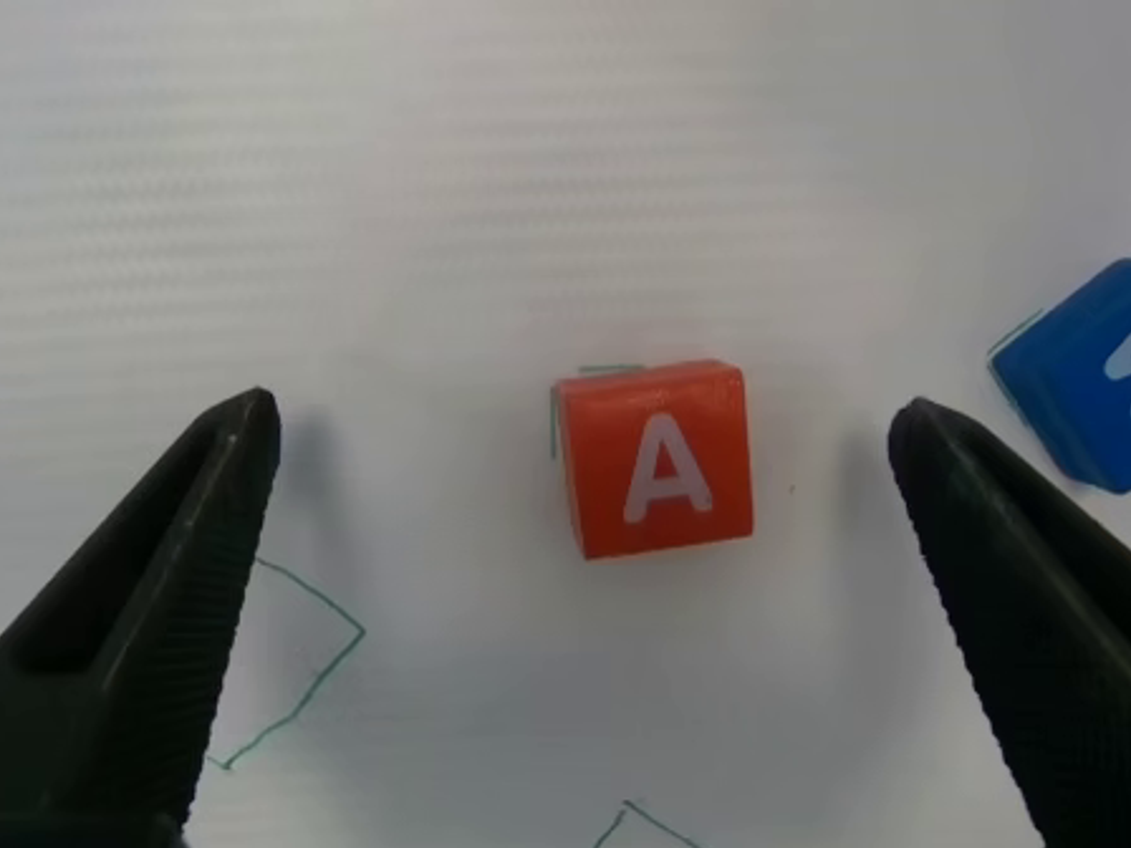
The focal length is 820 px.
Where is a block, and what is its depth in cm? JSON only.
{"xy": [652, 458], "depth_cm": 13.5}
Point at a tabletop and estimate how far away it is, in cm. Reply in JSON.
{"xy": [480, 177], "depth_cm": 13.8}
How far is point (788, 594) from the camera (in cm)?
15.9
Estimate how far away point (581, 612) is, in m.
0.157
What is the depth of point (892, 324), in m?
0.149
